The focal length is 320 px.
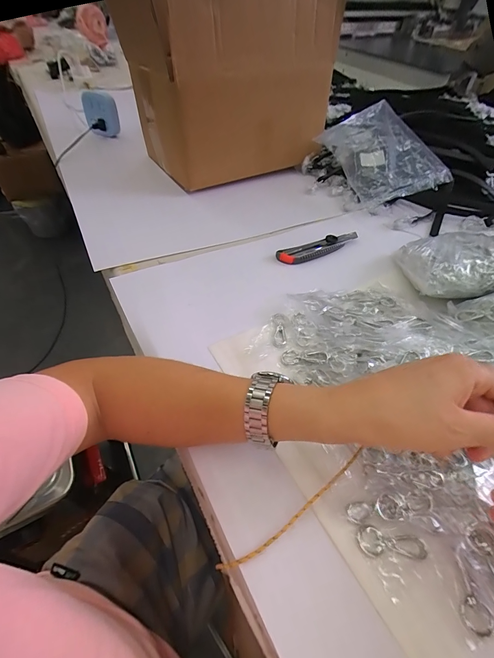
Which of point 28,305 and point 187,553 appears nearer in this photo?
point 187,553

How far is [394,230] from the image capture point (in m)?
0.64

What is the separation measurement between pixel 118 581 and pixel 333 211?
69.8 centimetres

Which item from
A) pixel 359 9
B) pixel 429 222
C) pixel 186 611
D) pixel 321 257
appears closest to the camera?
pixel 186 611

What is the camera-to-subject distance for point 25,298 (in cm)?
151.9

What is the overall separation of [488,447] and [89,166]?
0.92m

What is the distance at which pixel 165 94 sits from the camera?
2.105ft

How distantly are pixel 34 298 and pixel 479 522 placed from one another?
1760 millimetres

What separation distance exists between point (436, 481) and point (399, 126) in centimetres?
71.7

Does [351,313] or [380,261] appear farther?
[380,261]

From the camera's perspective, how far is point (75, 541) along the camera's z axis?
16.88 inches

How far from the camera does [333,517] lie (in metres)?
0.28

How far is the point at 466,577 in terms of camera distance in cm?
25.9

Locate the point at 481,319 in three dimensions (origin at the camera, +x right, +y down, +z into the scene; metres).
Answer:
(0.303, -0.012, 0.412)

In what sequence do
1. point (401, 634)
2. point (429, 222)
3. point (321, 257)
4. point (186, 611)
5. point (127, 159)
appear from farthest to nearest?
point (127, 159), point (429, 222), point (321, 257), point (186, 611), point (401, 634)

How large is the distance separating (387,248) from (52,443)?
59.8cm

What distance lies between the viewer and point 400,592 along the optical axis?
9.91 inches

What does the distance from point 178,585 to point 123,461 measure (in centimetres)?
68.9

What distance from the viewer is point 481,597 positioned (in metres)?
0.25

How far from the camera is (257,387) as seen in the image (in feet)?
0.90

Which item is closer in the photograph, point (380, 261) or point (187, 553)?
point (187, 553)

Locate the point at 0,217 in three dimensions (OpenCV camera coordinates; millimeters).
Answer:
(-1550, -700, 2004)

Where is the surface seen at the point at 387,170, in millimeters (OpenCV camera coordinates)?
(281, -317, 635)
